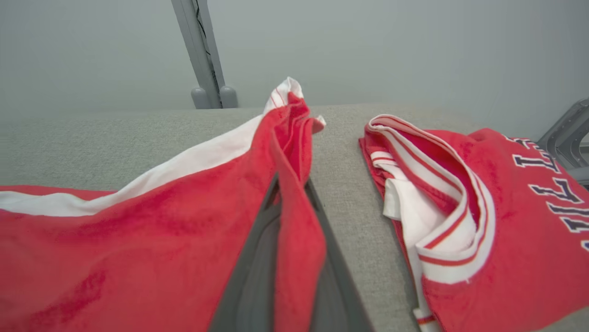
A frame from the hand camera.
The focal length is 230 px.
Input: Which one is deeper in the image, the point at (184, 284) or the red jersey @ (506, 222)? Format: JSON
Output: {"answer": "red jersey @ (506, 222)"}
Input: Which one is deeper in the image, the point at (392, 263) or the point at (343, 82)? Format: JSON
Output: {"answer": "point at (343, 82)"}
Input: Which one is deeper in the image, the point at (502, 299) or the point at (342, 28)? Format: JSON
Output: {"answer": "point at (342, 28)"}
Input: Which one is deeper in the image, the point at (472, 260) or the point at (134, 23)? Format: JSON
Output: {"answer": "point at (134, 23)"}
